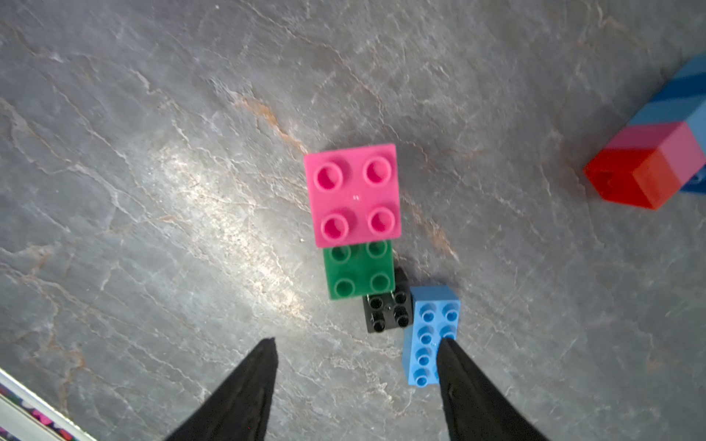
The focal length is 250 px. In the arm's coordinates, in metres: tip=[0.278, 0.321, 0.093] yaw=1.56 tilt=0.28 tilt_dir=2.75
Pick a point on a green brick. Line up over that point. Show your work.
Green brick: pixel (359, 265)
Where the gripper would land: (344, 266)
Offset right in the image ≈ 0.004 m
Offset up in the image ≈ 0.026 m
Image right, in the arm's axes = (cos(yaw), sin(yaw)) = (cos(1.56), sin(1.56)) = (0.011, 1.000)
Image up, in the arm's axes = (-sin(yaw), cos(yaw)) = (-1.000, 0.011)
Move = offset right · image right + offset up · image up = 0.004 · (0.011, 1.000) + 0.026 · (-1.000, 0.011) = (-0.026, 0.004) m
Goal = tip + move = (0.278, 0.321) + (-0.026, 0.004) = (0.252, 0.325) m
Distance to move = √((-0.026)² + 0.004²) = 0.026 m
Lined up before the move (within 0.02 m)? 0.026 ≥ 0.02, so no
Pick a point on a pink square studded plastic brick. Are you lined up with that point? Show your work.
Pink square studded plastic brick: pixel (351, 176)
Where the gripper would land: (344, 266)
Offset right in the image ≈ -0.002 m
Offset up in the image ≈ 0.063 m
Image right, in the arm's axes = (cos(yaw), sin(yaw)) = (cos(1.56), sin(1.56)) = (0.011, 1.000)
Image up, in the arm's axes = (-sin(yaw), cos(yaw)) = (-1.000, 0.011)
Move = offset right · image right + offset up · image up = -0.002 · (0.011, 1.000) + 0.063 · (-1.000, 0.011) = (-0.063, -0.001) m
Goal = tip + move = (0.278, 0.321) + (-0.063, -0.001) = (0.215, 0.320) m
Distance to move = √((-0.063)² + (-0.001)²) = 0.063 m
Lined up (within 0.02 m)? 0.063 ≥ 0.02, so no
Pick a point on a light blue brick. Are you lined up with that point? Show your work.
Light blue brick: pixel (437, 304)
Where the gripper would land: (344, 266)
Offset right in the image ≈ 0.062 m
Offset up in the image ≈ -0.019 m
Image right, in the arm's axes = (cos(yaw), sin(yaw)) = (cos(1.56), sin(1.56)) = (0.011, 1.000)
Image up, in the arm's axes = (-sin(yaw), cos(yaw)) = (-1.000, 0.011)
Move = offset right · image right + offset up · image up = 0.062 · (0.011, 1.000) + (-0.019) · (-1.000, 0.011) = (0.020, 0.062) m
Goal = tip + move = (0.278, 0.321) + (0.020, 0.062) = (0.298, 0.383) m
Distance to move = √(0.020² + 0.062²) = 0.065 m
Lined up (within 0.02 m)? 0.065 ≥ 0.02, so no
